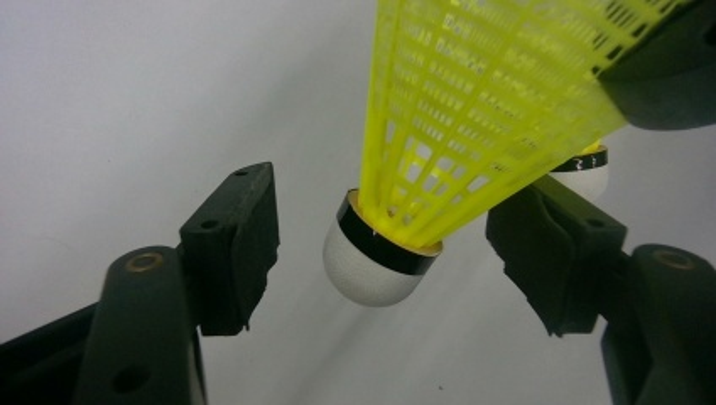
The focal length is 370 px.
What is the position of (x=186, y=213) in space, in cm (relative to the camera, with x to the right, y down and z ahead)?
(-7.5, 0.5, 16.0)

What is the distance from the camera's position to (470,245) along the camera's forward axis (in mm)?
164

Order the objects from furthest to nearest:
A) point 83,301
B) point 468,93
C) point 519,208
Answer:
1. point 83,301
2. point 519,208
3. point 468,93

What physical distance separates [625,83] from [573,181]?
0.352 feet

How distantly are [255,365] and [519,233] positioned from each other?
12.1 centimetres

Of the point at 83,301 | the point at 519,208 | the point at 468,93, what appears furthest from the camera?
the point at 83,301

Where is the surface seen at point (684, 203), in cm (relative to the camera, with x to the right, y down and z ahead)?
(15.4, 0.0, 17.1)

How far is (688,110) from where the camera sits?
0.170ft

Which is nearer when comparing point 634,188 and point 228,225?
point 228,225

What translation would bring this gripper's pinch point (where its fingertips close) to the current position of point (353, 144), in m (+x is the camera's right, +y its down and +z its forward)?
(-0.007, -0.022, 0.059)

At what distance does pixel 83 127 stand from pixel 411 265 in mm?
163

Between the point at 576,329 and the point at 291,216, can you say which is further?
the point at 291,216

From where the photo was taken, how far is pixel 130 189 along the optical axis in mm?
160

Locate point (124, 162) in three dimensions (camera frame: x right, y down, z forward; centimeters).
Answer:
(-10.4, -1.8, 16.1)

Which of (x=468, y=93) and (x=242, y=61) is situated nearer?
(x=468, y=93)

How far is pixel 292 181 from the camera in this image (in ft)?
0.537

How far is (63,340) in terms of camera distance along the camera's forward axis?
61 millimetres

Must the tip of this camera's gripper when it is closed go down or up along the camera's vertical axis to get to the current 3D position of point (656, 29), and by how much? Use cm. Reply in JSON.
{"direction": "up", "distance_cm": 1.7}

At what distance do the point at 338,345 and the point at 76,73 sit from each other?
6.66 inches

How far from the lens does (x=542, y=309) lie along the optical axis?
0.080 metres

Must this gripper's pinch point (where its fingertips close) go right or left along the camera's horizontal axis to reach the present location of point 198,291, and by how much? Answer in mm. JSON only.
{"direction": "left", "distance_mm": 36}

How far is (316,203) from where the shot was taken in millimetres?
163

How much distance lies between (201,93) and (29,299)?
11.3cm

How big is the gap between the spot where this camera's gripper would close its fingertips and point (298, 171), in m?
0.065

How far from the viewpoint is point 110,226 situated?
158 millimetres

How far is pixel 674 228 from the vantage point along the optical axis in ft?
0.557

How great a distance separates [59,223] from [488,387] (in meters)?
0.198
